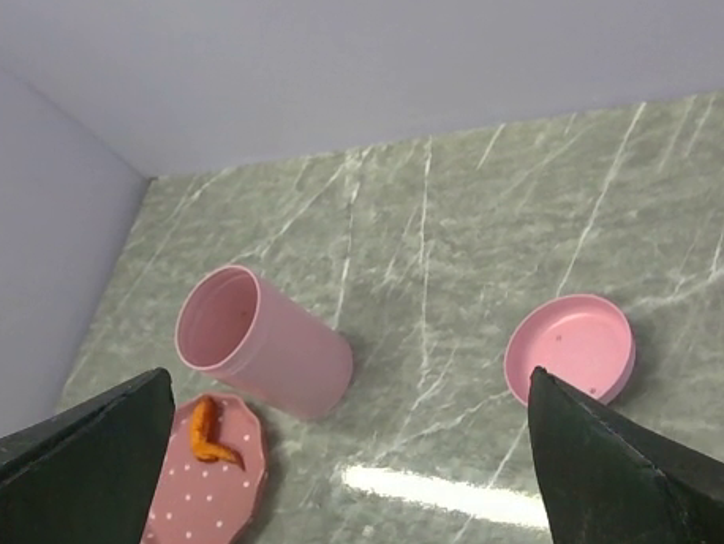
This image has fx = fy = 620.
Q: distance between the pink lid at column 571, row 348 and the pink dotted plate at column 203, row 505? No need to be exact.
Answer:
42 cm
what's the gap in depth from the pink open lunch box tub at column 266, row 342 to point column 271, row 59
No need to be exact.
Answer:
18 cm
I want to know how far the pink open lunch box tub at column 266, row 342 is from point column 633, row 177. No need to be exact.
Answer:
38 cm
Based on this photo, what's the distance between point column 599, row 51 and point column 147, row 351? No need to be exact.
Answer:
67 cm
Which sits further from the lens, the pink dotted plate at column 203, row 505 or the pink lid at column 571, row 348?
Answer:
the pink dotted plate
